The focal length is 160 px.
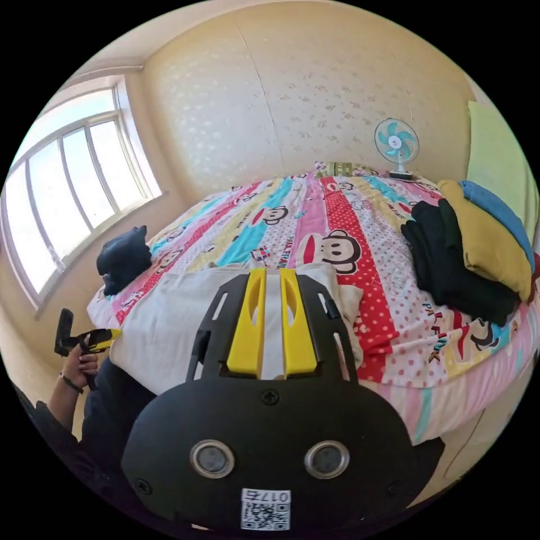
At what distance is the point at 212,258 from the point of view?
51.3 centimetres

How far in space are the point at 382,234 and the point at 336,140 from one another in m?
1.248

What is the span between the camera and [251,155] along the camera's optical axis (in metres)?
1.297

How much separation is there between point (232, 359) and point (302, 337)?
0.110 ft

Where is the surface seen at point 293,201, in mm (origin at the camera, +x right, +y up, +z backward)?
(119, 392, -782)

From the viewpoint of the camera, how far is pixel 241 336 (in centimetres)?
7.1

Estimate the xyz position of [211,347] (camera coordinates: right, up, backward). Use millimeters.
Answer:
(-27, -33, -65)

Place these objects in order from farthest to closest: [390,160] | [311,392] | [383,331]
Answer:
[390,160]
[383,331]
[311,392]

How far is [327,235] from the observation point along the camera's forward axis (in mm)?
468

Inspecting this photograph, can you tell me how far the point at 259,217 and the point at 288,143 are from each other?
42.57 inches

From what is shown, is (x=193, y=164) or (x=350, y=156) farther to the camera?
(x=193, y=164)

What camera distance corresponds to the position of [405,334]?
173 mm

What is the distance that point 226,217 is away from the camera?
2.658 feet

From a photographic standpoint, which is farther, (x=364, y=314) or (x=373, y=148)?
(x=373, y=148)

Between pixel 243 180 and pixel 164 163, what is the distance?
1.073 metres

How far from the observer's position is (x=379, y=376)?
0.500 feet

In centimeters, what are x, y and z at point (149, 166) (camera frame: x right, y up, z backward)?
(-137.1, 122.8, -122.2)

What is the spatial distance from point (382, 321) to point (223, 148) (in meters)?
1.861

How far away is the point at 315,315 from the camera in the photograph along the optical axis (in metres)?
0.080

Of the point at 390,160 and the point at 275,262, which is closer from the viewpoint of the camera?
the point at 275,262

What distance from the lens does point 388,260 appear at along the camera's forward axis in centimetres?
32.4

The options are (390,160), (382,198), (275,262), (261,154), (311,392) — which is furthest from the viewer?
(261,154)

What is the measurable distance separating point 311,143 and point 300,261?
53.95 inches
